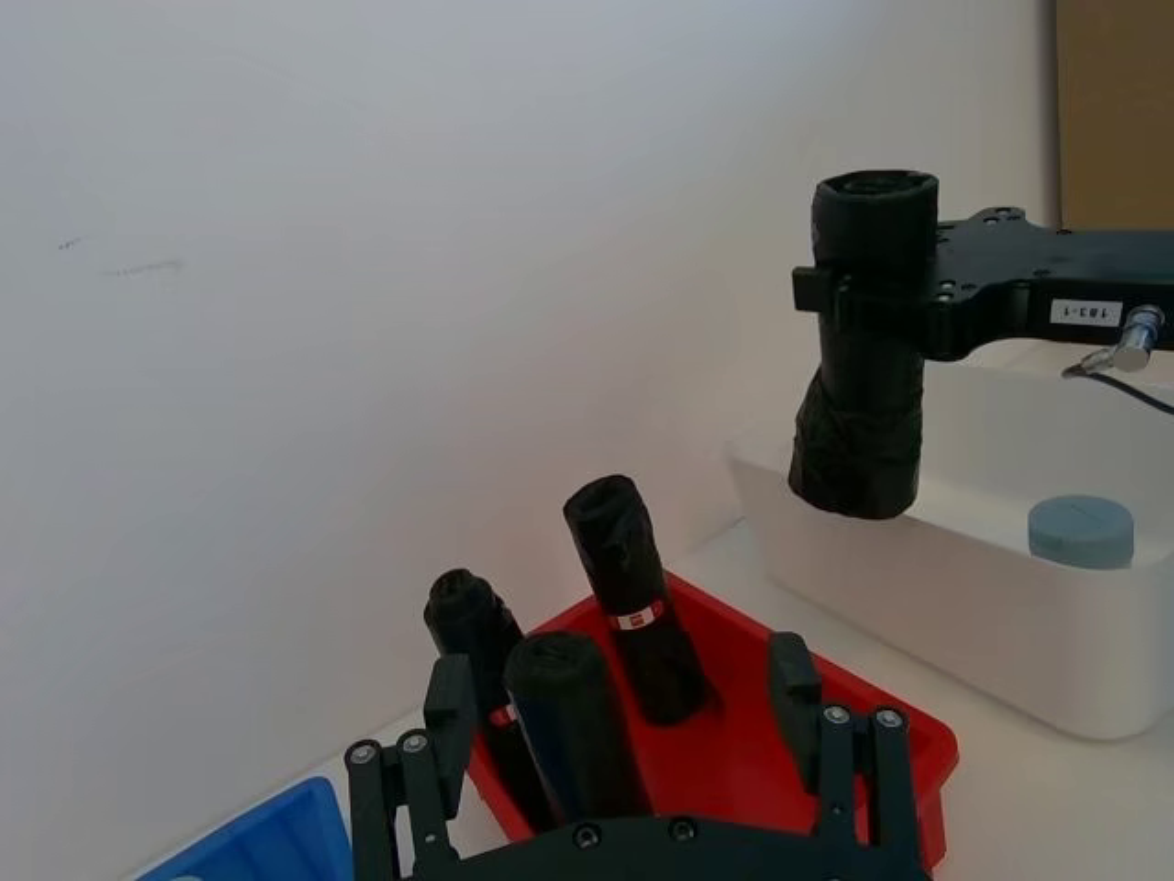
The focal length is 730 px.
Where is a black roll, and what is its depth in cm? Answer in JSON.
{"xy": [560, 683], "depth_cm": 27.1}
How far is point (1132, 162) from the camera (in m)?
0.709
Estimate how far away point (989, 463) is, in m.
0.551
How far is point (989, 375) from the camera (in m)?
0.527
